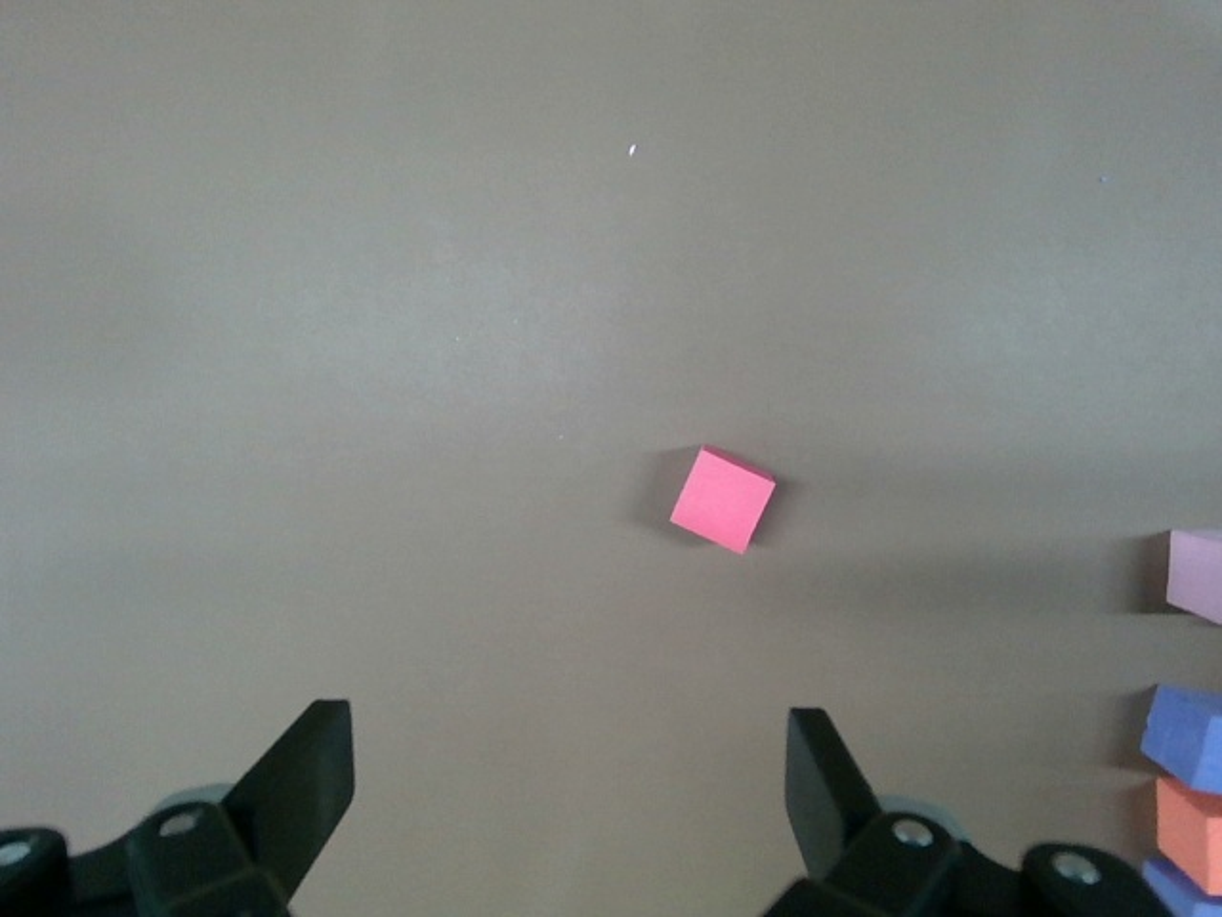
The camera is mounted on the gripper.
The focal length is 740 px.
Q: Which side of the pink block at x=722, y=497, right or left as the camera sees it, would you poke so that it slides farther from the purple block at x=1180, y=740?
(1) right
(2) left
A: (1) right
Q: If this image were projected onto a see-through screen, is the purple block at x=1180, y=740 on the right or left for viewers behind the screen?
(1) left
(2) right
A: (1) left
